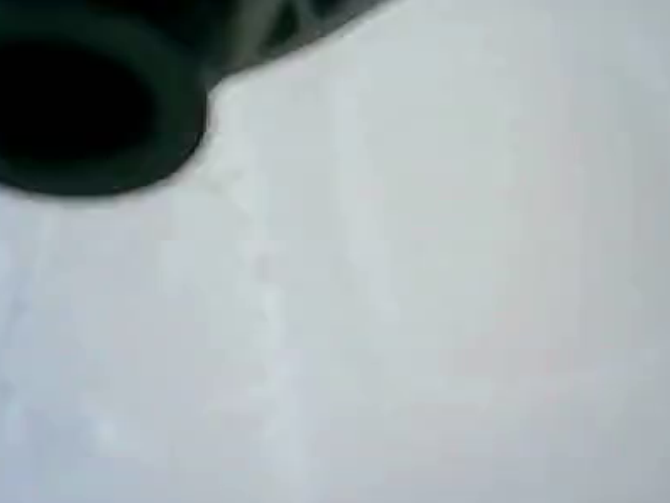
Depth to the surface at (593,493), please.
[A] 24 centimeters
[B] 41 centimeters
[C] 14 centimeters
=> [A] 24 centimeters
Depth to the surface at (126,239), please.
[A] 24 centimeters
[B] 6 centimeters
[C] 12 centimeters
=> [A] 24 centimeters
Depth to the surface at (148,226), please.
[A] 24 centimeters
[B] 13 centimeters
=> [A] 24 centimeters
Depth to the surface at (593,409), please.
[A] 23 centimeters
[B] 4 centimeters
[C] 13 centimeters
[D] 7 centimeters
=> [A] 23 centimeters
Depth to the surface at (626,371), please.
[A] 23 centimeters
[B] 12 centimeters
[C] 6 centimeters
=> [A] 23 centimeters
